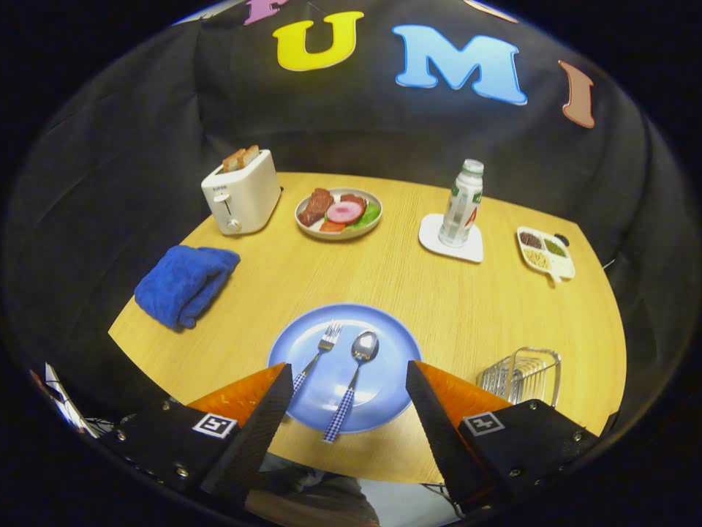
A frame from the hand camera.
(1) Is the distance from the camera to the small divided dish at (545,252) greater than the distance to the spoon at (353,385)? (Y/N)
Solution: Y
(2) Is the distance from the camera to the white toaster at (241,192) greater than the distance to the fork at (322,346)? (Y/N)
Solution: Y
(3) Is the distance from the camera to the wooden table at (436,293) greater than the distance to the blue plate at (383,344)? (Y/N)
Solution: Y
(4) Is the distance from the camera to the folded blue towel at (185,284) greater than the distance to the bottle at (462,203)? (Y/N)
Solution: N
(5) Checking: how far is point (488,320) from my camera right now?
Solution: about 33.2 centimetres
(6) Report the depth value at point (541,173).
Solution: about 48.5 centimetres
